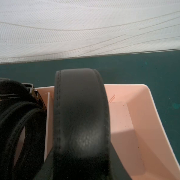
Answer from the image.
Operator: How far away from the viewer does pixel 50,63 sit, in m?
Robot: Around 0.24 metres
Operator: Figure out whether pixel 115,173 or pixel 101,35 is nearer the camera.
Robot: Pixel 115,173
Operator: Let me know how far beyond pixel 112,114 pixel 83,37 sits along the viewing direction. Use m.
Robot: Around 0.03 metres
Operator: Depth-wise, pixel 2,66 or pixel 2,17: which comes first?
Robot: Pixel 2,17
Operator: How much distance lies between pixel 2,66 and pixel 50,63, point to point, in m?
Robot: Around 0.12 metres
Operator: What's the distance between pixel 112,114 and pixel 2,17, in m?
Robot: Around 0.26 metres
